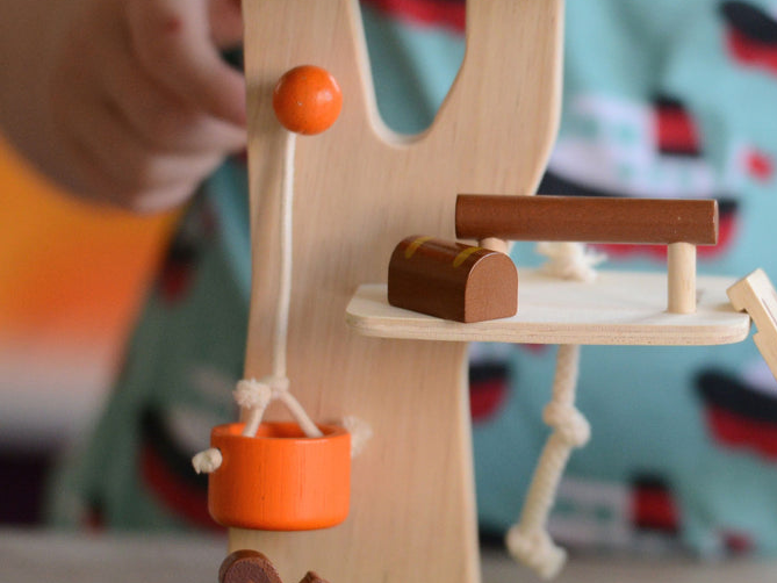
- The orange bucket at (280, 477) width?
- 1.3 in
- Find the depth of the orange bucket at (280, 477).
- 21.5 in
